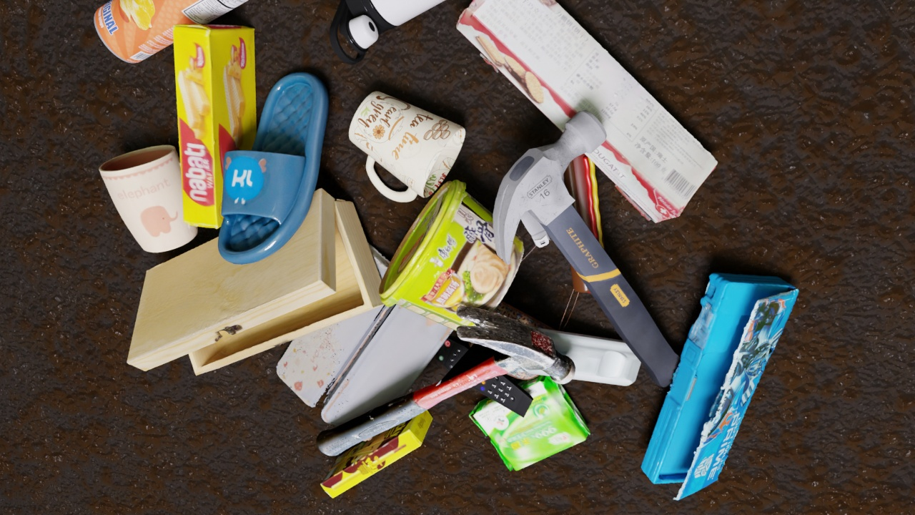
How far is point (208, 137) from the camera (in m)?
0.668
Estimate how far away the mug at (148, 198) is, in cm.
74.2
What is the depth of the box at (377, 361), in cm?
77.5
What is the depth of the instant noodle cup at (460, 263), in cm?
66.7
